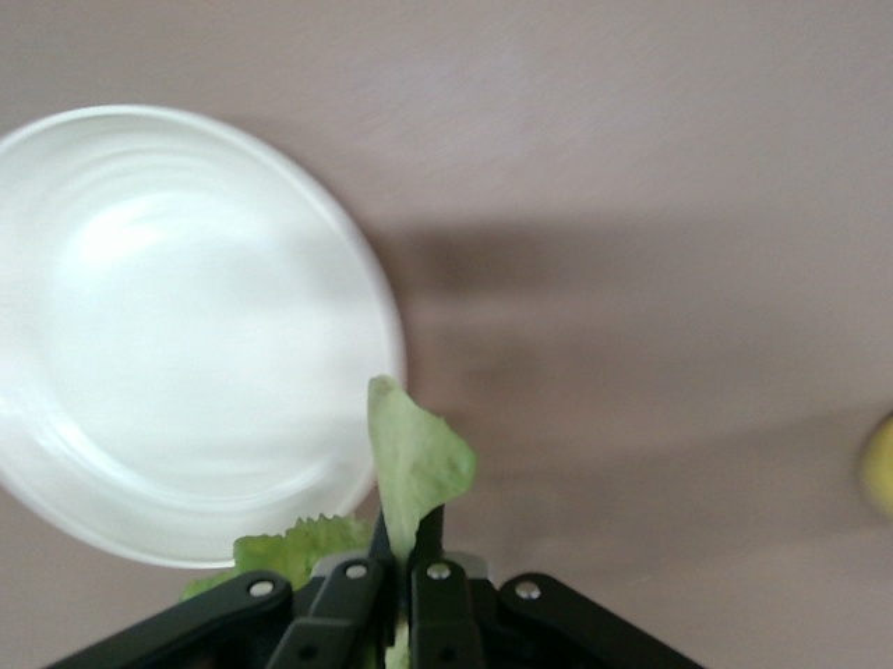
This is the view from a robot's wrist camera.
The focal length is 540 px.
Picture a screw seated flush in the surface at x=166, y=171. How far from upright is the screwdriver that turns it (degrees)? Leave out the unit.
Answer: 21
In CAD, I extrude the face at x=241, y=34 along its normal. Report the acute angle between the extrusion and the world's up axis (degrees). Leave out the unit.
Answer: 0
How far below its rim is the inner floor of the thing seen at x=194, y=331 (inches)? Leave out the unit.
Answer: 0.6
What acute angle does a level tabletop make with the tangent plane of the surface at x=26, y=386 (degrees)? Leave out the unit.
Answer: 25
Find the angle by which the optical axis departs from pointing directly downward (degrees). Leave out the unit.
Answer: 16
